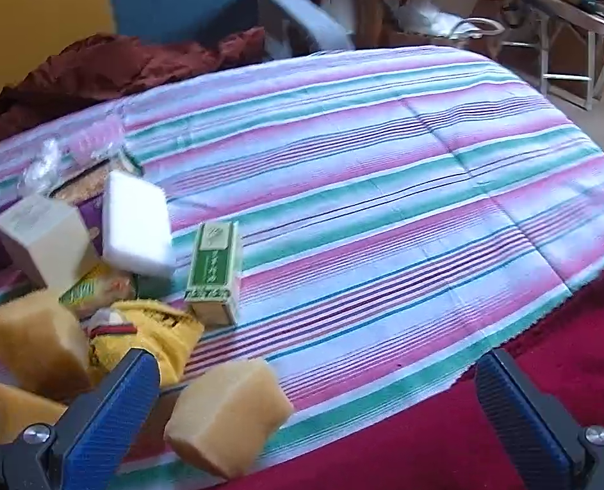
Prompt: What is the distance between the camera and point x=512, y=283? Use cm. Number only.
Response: 28.1

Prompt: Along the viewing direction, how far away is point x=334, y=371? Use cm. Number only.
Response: 24.4

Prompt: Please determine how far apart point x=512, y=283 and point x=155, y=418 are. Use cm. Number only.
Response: 27.9

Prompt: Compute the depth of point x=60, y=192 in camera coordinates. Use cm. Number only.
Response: 34.2

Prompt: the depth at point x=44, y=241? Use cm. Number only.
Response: 23.8

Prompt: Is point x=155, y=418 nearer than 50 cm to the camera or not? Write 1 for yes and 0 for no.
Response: 1

